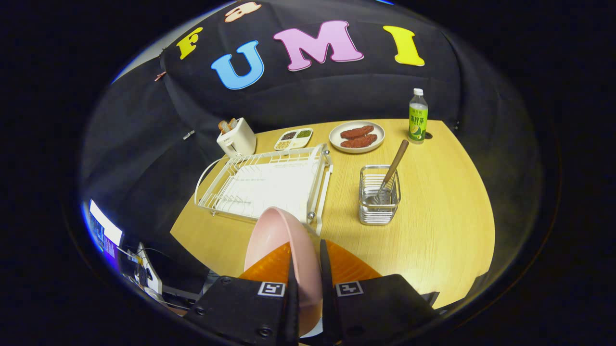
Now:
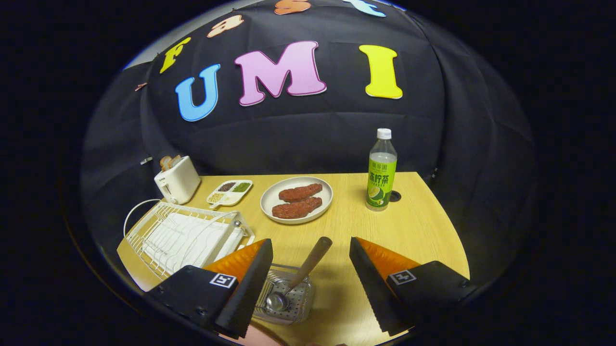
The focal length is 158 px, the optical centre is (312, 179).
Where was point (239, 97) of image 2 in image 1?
[287, 65]
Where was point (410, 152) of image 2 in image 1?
[436, 106]
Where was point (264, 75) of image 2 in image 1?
[307, 46]
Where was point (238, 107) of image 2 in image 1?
[286, 73]
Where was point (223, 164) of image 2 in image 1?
[276, 120]
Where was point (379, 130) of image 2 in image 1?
[414, 89]
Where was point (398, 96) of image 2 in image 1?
[421, 64]
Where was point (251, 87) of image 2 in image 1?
[297, 56]
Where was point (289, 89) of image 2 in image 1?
[333, 57]
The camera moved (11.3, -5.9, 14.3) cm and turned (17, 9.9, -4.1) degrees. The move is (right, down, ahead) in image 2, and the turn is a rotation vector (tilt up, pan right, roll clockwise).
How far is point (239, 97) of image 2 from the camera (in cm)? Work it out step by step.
Match in image 1: (287, 65)
Lens distortion: too large to triangulate
Estimated depth ≈ 50.7 cm
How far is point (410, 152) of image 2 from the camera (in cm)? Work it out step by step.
Match in image 1: (436, 106)
Lens distortion: too large to triangulate
Estimated depth ≈ 58.5 cm
